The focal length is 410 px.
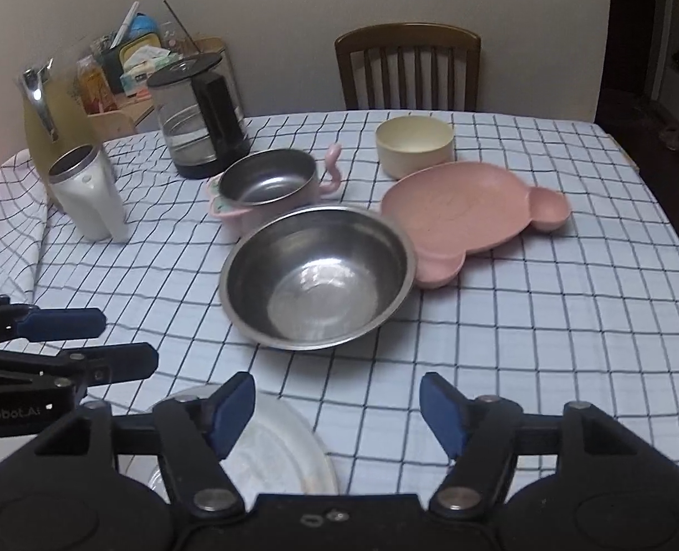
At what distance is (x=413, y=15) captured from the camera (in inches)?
42.43

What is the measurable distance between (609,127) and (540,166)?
2.170m

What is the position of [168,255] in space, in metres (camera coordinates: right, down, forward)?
(-0.224, -0.027, 0.511)

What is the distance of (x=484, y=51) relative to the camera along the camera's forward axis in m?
1.118

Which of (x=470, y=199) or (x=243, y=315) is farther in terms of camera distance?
(x=470, y=199)

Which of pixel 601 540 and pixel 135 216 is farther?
pixel 135 216

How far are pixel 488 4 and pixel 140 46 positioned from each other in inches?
41.32

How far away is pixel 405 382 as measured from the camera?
352 mm

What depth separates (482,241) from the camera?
17.85 inches

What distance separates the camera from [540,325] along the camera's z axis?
0.369m

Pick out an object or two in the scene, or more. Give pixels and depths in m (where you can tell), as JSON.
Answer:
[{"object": "cream bowl", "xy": [413, 145]}, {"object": "large steel bowl", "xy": [319, 276], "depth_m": 0.451}, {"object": "pink bear-shaped plate", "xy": [469, 214], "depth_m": 0.490}, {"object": "white plate", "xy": [281, 453], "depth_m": 0.307}, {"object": "steel insert", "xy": [270, 187], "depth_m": 0.533}, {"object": "white mug", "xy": [90, 195], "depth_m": 0.484}]

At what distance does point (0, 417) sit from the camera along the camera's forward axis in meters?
0.097

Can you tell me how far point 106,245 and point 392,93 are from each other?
1.054 meters

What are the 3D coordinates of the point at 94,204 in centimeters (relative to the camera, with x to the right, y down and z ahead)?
(-33.6, -9.9, 49.1)

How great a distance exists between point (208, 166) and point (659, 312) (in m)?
0.656

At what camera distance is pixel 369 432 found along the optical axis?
32.4cm

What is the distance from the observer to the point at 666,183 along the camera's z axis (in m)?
1.637

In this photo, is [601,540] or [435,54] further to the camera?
[435,54]
